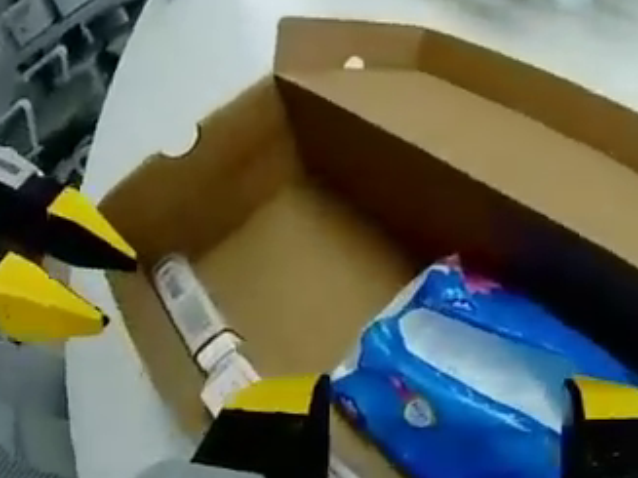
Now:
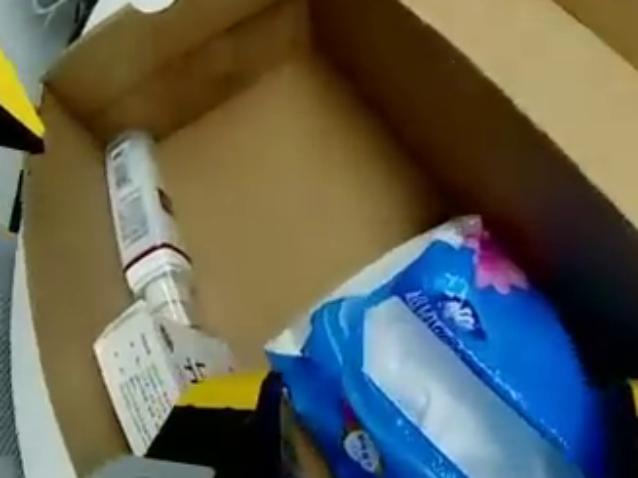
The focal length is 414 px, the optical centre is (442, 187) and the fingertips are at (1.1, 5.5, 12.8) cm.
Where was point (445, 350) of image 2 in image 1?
[462, 325]
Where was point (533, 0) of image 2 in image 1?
[456, 95]
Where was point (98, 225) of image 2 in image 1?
[166, 326]
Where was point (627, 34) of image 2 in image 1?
[532, 100]
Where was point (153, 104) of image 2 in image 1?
[186, 229]
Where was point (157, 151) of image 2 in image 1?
[195, 266]
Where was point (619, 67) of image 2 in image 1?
[533, 129]
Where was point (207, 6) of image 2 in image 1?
[219, 147]
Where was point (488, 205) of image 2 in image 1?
[463, 245]
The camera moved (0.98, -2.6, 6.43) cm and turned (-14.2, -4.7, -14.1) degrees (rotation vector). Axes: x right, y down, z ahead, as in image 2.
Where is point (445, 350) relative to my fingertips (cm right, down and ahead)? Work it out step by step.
In image 1: (462, 325)
Lens distortion: small
Without the rotation = (462, 325) rotated by (14.2, 4.7, 14.1) degrees = (474, 224)
Disparity in y = 224 - 350 = -126 px
Pixels from centre = 224 - 187 = 37 px
Depth = (focal length · move down - pixels from centre · move ahead) / disparity = (414 · (-2.6) - 37 · 6.43) / (-126) = (-1076.4 - 237.91) / (-126) = -1314.31 / (-126) = 10.4 cm
Right of the camera ≈ 0.1 cm
Down from the camera ≈ 4.4 cm
Offset = (right, down, depth) - fingertips = (0.1, 4.4, 10.4) - (1.1, 5.5, 12.8) = (-1.0, -1.1, -2.4) cm
If I closed now, would that point be between the fingertips? maybe
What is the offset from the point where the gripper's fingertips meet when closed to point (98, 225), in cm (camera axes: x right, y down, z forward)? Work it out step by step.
In image 1: (166, 326)
Lens distortion: too large to triangulate
Depth by eye ≈ 13.9 cm
Right of the camera ≈ -15.6 cm
Down from the camera ≈ 1.7 cm
Offset = (right, down, depth) - fingertips = (-15.6, 1.7, 13.9) - (1.1, 5.5, 12.8) = (-16.7, -3.8, 1.1) cm
If I closed now, would that point be between the fingertips? no
